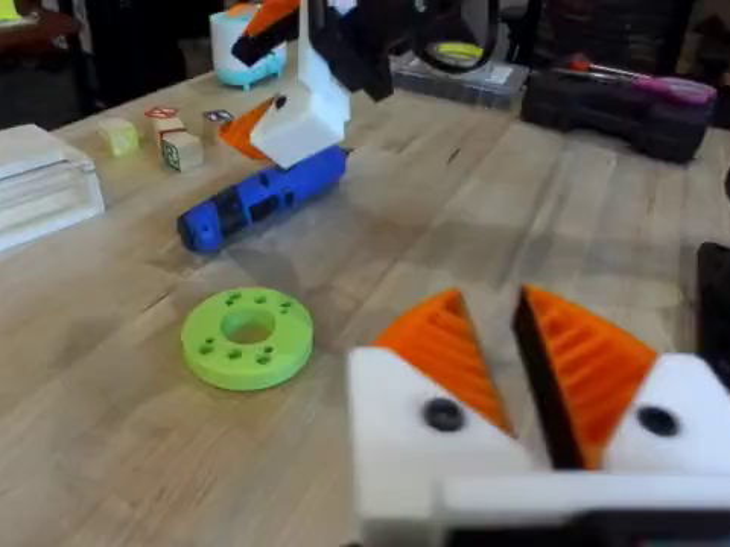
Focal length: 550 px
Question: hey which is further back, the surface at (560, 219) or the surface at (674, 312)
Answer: The surface at (560, 219)

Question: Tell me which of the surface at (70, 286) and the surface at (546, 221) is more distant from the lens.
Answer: The surface at (546, 221)

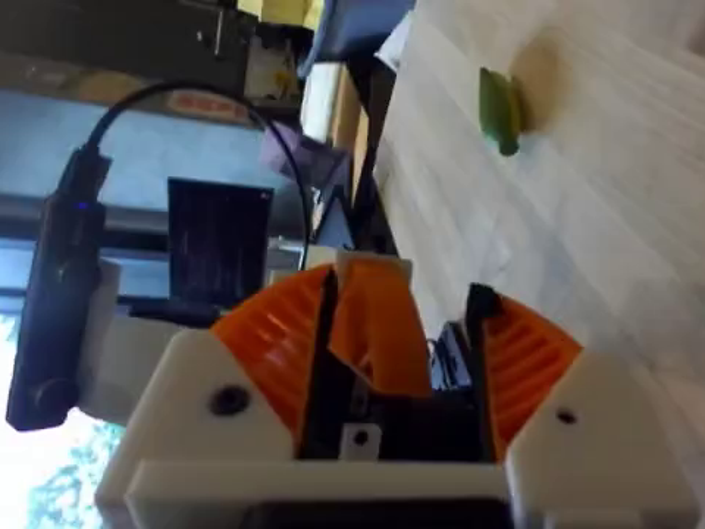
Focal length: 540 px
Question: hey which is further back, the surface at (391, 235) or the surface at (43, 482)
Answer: The surface at (43, 482)

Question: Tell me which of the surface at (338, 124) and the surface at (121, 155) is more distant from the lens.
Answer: The surface at (121, 155)

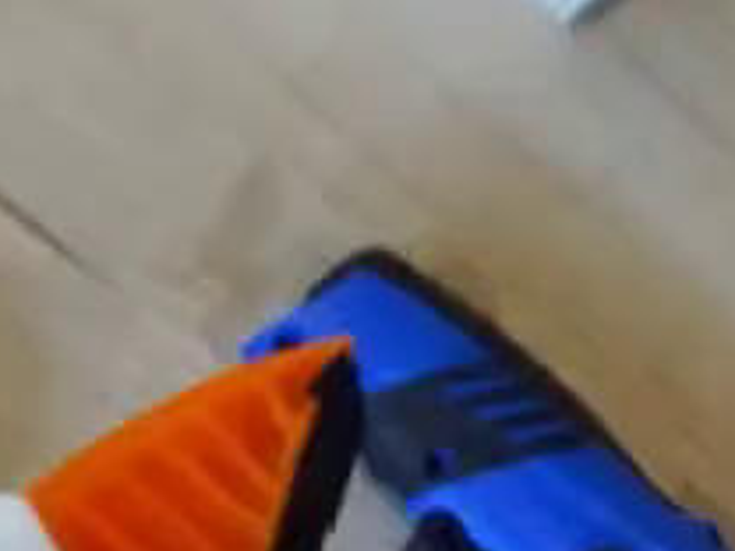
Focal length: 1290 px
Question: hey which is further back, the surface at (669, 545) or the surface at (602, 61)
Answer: The surface at (602, 61)

